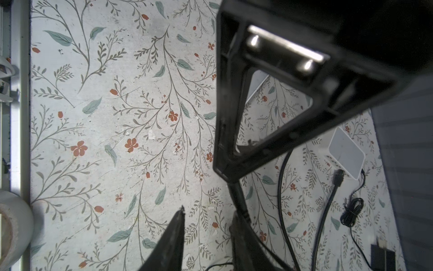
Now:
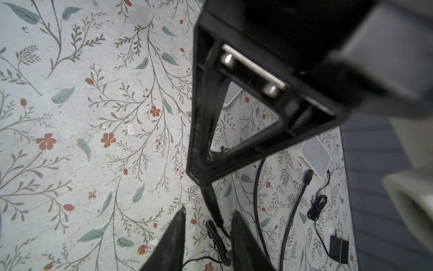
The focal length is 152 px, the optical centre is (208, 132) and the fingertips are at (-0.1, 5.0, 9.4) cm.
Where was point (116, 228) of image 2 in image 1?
[141, 230]
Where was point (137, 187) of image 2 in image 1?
[159, 189]
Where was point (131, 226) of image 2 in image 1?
[154, 228]
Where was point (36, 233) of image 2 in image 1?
[72, 232]
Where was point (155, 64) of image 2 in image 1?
[171, 71]
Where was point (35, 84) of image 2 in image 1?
[69, 97]
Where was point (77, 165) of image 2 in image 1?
[105, 169]
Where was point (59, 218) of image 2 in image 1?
[91, 218]
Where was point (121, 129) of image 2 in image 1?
[142, 134]
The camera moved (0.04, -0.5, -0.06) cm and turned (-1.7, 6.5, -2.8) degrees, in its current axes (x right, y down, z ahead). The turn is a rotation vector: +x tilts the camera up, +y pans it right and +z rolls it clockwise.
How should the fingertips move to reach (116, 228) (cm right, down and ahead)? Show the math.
Same point in image 1: (141, 230)
Lens distortion: small
With the camera's turn undone = (141, 230) rotated by (1.7, -6.5, 2.8) degrees = (116, 225)
Disparity in y = 225 − 228 = -3 px, too small to triangulate
Depth by eye ≈ 20.6 cm
Right of the camera ≈ -12.5 cm
Down from the camera ≈ 12.3 cm
From the fingertips = (right, down, depth) − fingertips = (-12.5, 12.3, 20.6) − (-0.1, 5.0, 9.4) = (-12.4, 7.3, 11.2) cm
If I closed now, would that point be between the fingertips? no
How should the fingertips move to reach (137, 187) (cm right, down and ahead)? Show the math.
Same point in image 1: (159, 189)
Lens distortion: small
With the camera's turn undone = (159, 189) rotated by (1.7, -6.5, 2.8) degrees = (137, 183)
Disparity in y = 183 − 187 = -4 px, too small to triangulate
Depth by eye ≈ 22.1 cm
Right of the camera ≈ -10.4 cm
Down from the camera ≈ 7.5 cm
From the fingertips = (right, down, depth) − fingertips = (-10.4, 7.5, 22.1) − (-0.1, 5.0, 9.4) = (-10.3, 2.5, 12.7) cm
If I closed now, would that point be between the fingertips? no
